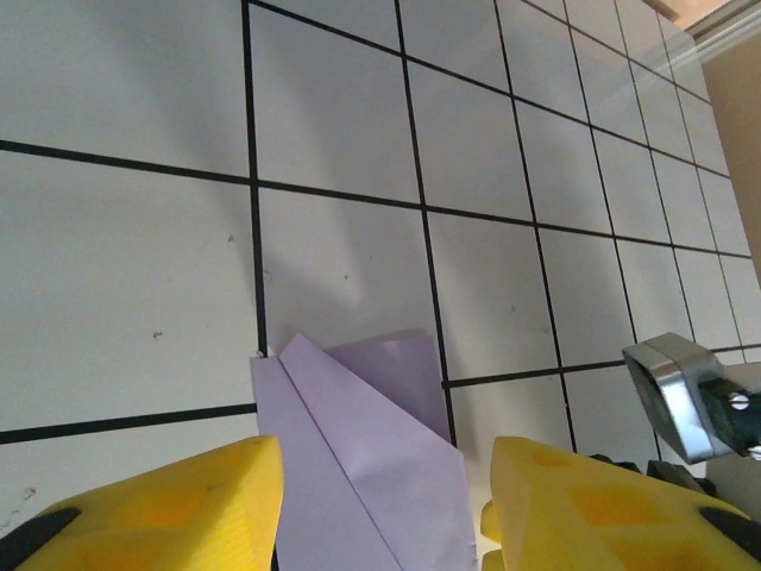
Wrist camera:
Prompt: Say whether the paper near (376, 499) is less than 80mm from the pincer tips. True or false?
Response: false

